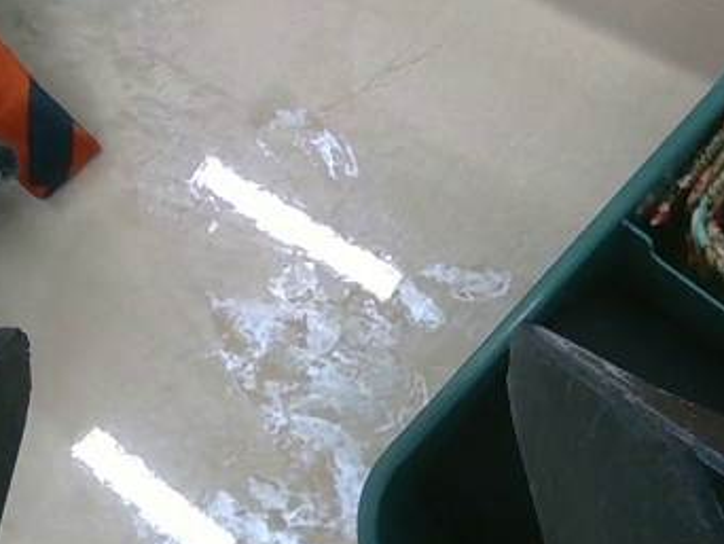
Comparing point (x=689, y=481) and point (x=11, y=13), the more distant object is point (x=11, y=13).
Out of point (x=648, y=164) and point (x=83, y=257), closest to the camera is point (x=648, y=164).
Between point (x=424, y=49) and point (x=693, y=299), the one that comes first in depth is point (x=693, y=299).
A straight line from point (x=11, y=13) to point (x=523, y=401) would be 346 millimetres long.
